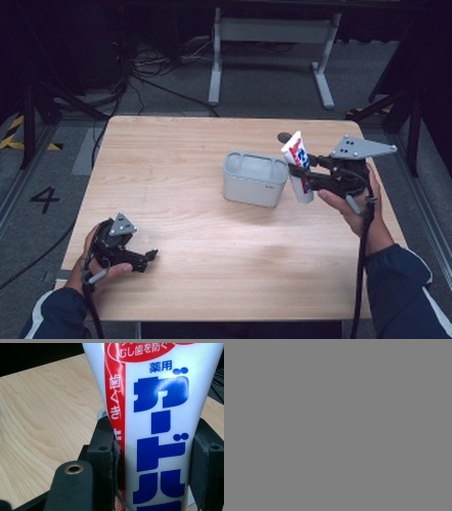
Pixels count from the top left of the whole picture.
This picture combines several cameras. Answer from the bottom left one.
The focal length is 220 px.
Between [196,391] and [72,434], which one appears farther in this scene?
[72,434]

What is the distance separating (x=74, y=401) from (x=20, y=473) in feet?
0.603

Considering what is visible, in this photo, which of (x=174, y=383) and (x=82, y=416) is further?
(x=82, y=416)

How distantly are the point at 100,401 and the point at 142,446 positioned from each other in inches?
15.71

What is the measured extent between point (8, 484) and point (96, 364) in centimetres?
31.2

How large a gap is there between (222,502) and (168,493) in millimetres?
21

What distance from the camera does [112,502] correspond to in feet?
0.262

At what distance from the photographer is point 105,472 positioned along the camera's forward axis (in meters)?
0.075

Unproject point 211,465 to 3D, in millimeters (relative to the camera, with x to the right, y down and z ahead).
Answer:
(33, 13, 72)

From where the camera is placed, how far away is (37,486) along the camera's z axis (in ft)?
1.091

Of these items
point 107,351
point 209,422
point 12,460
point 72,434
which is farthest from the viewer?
point 209,422

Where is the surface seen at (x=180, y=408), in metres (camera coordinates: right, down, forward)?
(0.024, -0.006, 0.076)

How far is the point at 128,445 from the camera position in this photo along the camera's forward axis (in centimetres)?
8.2

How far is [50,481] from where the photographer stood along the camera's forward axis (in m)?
0.337

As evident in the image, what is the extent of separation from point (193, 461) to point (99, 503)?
0.038m

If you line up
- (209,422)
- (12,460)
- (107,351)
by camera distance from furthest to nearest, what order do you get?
1. (209,422)
2. (12,460)
3. (107,351)

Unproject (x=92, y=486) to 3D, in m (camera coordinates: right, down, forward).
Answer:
(-0.005, 0.016, 0.062)

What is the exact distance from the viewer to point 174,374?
72 mm

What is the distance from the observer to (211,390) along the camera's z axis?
1.702 metres

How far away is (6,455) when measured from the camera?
372 millimetres

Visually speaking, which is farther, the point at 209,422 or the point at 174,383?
the point at 209,422

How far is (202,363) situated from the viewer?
2.78 inches

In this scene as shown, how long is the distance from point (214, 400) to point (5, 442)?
1.407 ft
